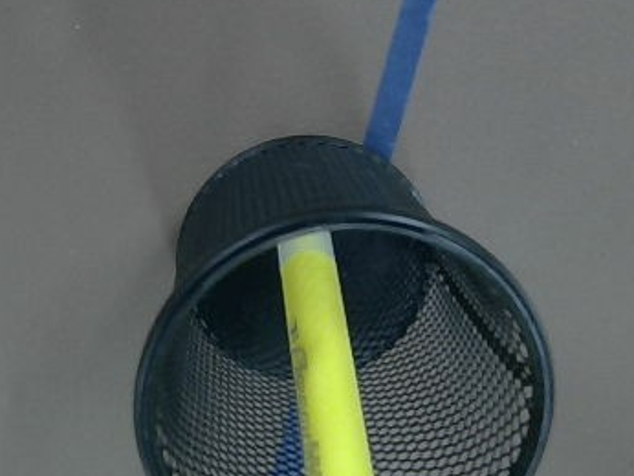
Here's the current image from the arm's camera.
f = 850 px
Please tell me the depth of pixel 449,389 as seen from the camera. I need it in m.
Approximately 0.237 m.

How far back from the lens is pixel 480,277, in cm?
Approximately 19.4 cm.

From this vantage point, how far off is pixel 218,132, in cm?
Approximately 25.8 cm.

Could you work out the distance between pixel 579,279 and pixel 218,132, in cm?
Approximately 12.9 cm.

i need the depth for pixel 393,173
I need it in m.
Approximately 0.258 m.

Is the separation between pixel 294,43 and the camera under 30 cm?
Yes.

